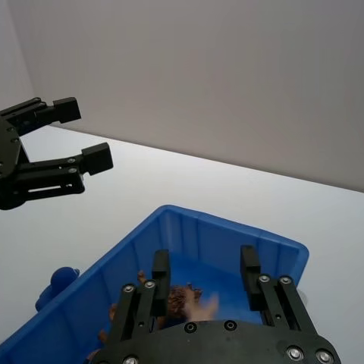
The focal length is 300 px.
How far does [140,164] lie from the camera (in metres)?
0.623

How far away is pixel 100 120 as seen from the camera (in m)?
0.765

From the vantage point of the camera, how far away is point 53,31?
2.303 feet

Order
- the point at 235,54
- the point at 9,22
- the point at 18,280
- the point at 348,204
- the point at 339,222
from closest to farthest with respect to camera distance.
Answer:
the point at 18,280 → the point at 339,222 → the point at 348,204 → the point at 235,54 → the point at 9,22

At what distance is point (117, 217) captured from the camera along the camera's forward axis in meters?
0.484

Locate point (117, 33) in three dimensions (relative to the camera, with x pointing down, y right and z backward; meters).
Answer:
(-0.301, -0.129, -0.607)

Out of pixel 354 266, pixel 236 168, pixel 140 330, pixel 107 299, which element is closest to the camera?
pixel 140 330

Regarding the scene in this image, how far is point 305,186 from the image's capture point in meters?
0.513

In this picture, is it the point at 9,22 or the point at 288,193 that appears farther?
the point at 9,22

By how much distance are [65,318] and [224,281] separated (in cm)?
17.4

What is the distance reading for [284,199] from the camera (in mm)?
486

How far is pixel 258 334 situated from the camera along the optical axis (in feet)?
0.325

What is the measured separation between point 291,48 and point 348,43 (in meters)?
0.081

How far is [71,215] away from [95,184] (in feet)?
0.305

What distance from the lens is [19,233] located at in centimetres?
47.0

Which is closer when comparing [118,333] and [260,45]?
[118,333]

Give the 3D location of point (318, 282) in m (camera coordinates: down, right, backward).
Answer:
(0.119, 0.162, -0.344)

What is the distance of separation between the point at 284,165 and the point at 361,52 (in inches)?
8.67

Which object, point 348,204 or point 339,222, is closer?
point 339,222

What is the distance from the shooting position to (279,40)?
45.9 centimetres

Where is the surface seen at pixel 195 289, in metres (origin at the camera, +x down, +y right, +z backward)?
(0.113, 0.015, -0.310)

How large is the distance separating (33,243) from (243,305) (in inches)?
12.44

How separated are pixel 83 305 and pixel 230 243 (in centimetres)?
16.1
